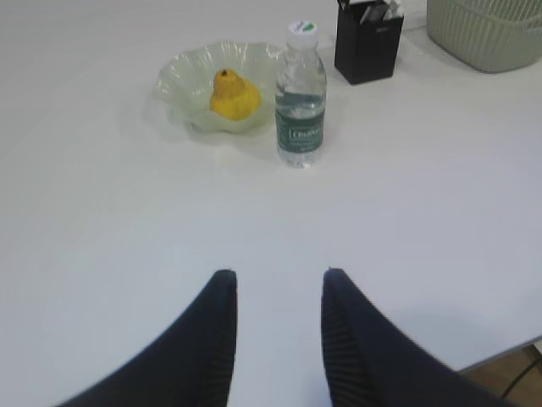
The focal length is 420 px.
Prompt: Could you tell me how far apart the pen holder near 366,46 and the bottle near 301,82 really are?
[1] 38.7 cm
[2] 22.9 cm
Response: 2

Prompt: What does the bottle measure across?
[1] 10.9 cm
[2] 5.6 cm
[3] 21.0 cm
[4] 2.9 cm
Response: 2

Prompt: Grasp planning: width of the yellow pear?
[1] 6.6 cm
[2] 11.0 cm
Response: 1

